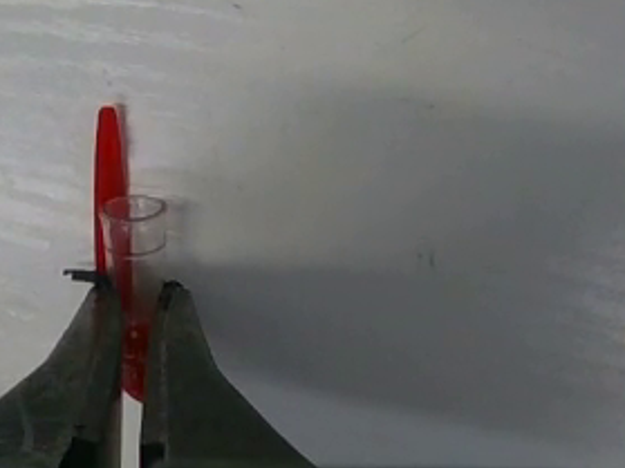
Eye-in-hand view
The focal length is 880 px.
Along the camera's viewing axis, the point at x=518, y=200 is 0.14 meters out.
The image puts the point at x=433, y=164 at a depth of 0.14 meters.
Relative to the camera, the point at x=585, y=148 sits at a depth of 0.14 meters.
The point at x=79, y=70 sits 0.14 meters from the camera.
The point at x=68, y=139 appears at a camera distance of 0.14 meters.
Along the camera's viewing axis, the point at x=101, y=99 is 0.14 meters out.
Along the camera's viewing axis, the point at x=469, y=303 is 0.15 meters out.
